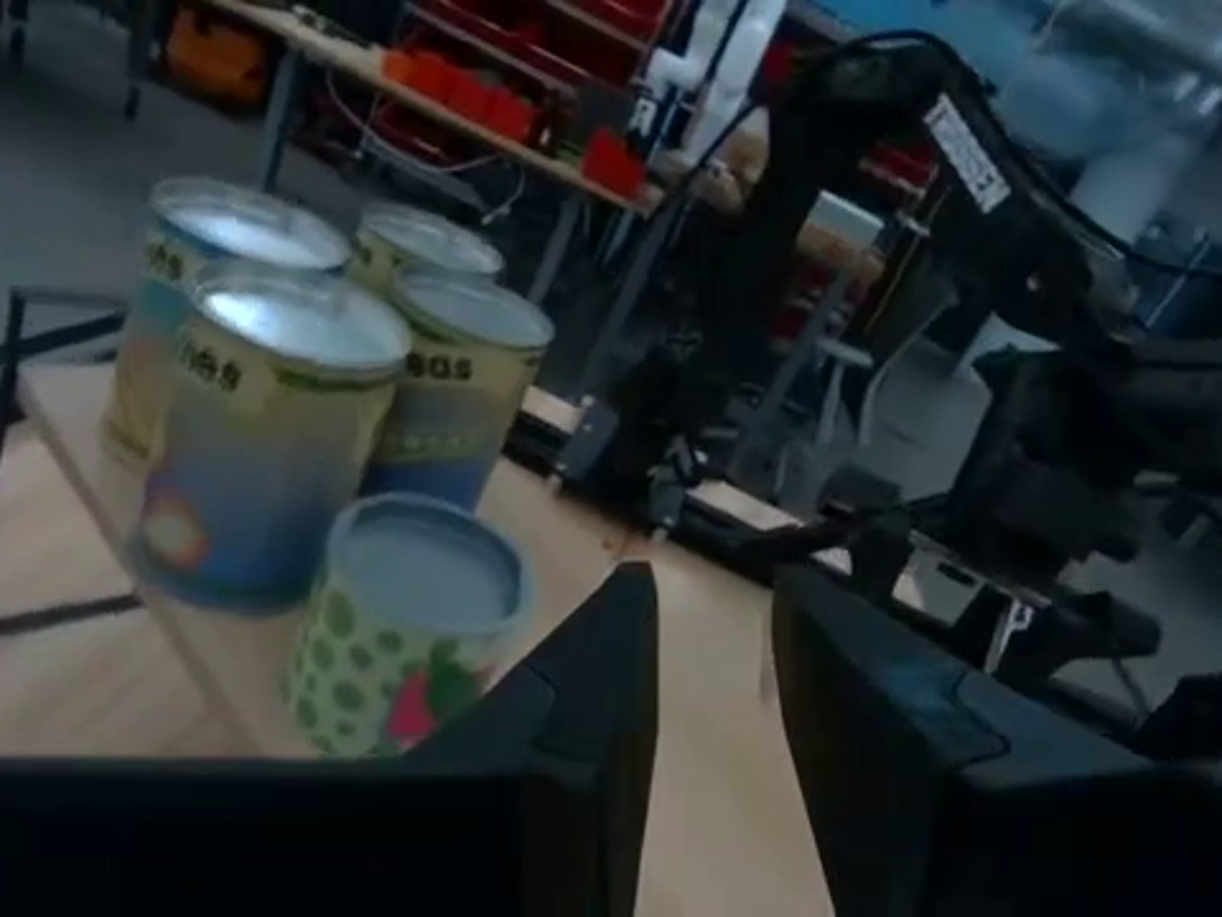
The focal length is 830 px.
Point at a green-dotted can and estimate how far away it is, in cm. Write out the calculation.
Position in the image: (421, 599)
Opposite edges: (308, 604), (495, 663)
Size in pixels = sqrt((495 - 308)**2 + (663 - 604)**2) = 196 px
True size ~ 5.6 cm
Distance = focal length * true size / size in pixels = 830 * 5.6 / 196 = 23.7 cm
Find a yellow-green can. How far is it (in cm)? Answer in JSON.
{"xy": [482, 332], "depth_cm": 31.0}
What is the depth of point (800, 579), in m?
0.10
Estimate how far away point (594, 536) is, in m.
0.71
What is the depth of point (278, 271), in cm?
27.3
